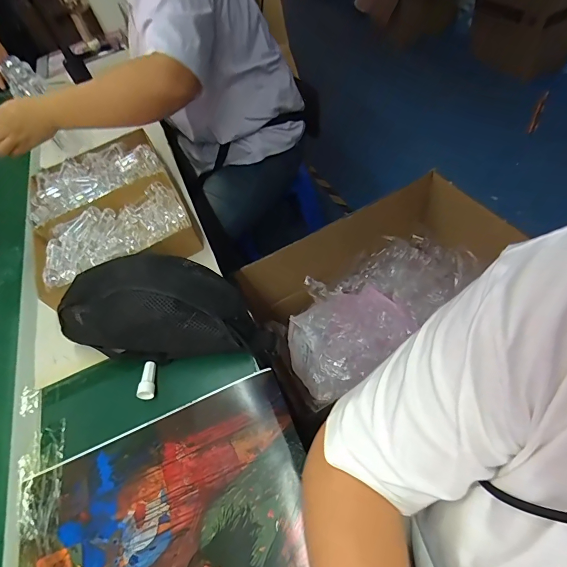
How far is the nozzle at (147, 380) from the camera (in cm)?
48.1
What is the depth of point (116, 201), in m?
0.64
